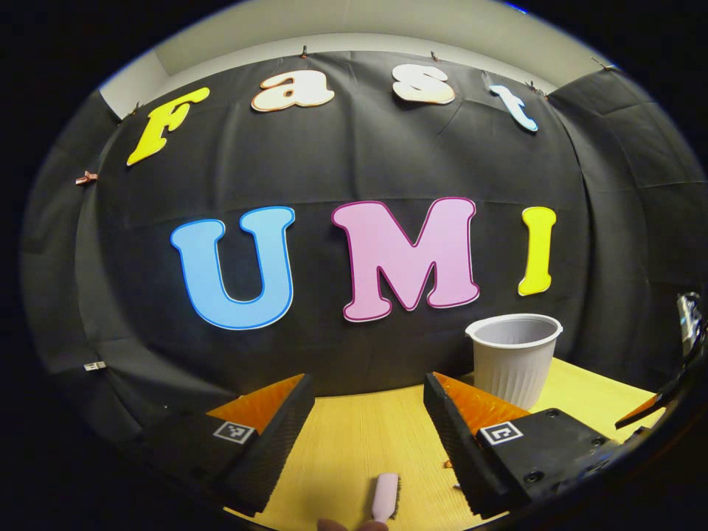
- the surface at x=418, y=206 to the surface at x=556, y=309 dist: 21.8 in
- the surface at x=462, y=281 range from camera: 19.5 in
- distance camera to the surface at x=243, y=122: 17.7 in
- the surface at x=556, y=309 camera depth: 19.9 in
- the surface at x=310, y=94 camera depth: 18.2 in
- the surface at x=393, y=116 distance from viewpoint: 18.5 in
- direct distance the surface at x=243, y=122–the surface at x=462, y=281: 27.7 in
